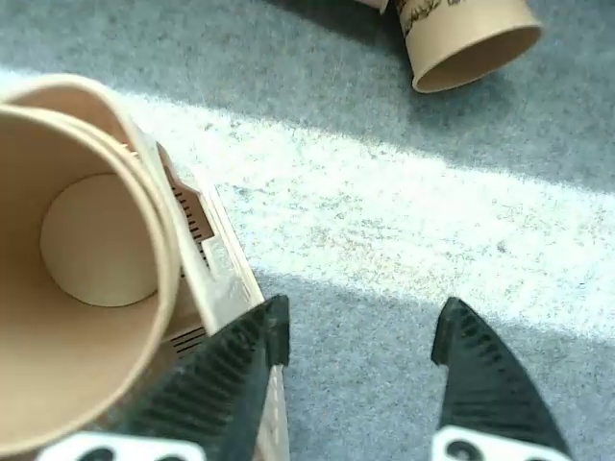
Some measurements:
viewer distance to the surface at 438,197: 0.28 m.
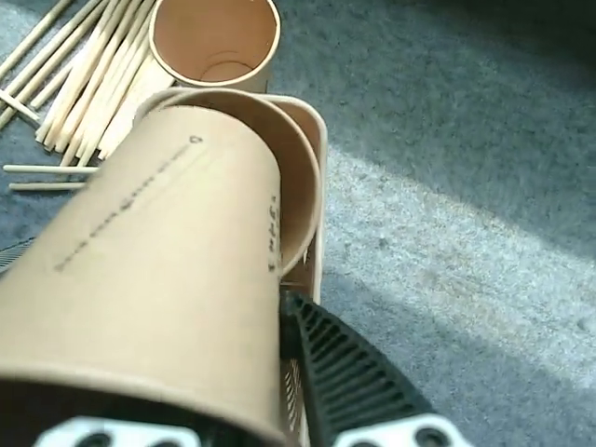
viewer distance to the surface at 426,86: 0.34 m.
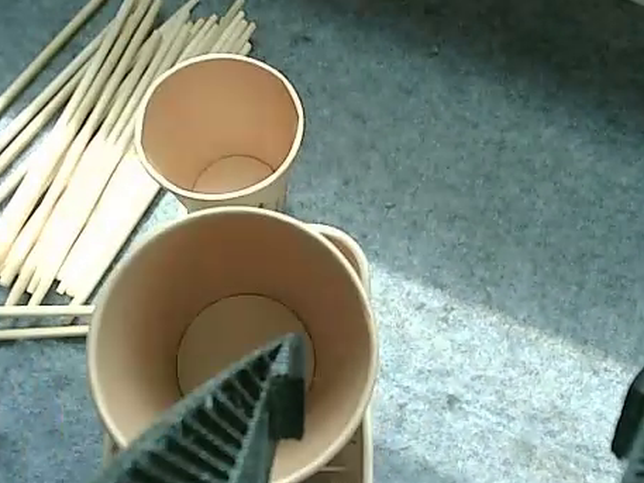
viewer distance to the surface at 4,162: 0.39 m.
